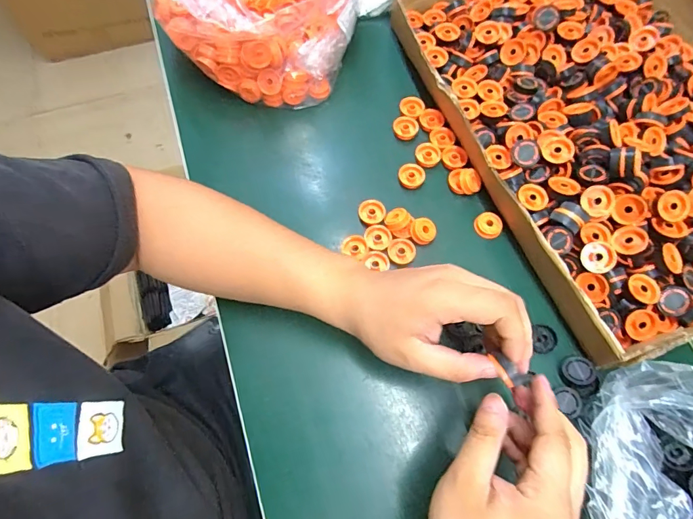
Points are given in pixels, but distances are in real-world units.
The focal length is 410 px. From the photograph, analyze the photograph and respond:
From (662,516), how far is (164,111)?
1683 millimetres

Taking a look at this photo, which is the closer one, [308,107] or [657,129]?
[657,129]

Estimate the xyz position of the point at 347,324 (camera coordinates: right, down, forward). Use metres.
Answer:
(0.001, 0.049, 0.315)

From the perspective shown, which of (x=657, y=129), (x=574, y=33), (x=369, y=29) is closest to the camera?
(x=657, y=129)

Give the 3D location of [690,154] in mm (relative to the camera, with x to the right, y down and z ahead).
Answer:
(317, -97, 380)

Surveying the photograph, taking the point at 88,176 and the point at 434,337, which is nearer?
the point at 434,337

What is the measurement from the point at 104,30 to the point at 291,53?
56.93 inches

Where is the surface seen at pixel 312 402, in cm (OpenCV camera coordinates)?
(-3.0, 12.4, 35.6)

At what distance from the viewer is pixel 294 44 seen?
427 millimetres

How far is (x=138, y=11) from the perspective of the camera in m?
1.43

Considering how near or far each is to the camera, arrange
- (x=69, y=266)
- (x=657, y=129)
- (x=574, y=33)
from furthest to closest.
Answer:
(x=574, y=33)
(x=657, y=129)
(x=69, y=266)

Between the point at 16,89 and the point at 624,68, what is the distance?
6.475 feet

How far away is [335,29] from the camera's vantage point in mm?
437

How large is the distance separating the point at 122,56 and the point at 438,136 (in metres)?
1.57

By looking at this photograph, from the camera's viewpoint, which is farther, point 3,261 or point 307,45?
point 307,45

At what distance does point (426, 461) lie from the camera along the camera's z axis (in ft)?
1.11

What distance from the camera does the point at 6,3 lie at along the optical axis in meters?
1.40

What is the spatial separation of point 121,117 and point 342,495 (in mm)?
1630

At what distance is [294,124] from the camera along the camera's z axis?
473 millimetres

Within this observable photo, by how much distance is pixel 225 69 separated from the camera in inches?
17.23

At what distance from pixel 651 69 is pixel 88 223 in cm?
54.1

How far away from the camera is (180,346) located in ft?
1.76

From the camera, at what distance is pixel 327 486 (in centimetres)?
33.4
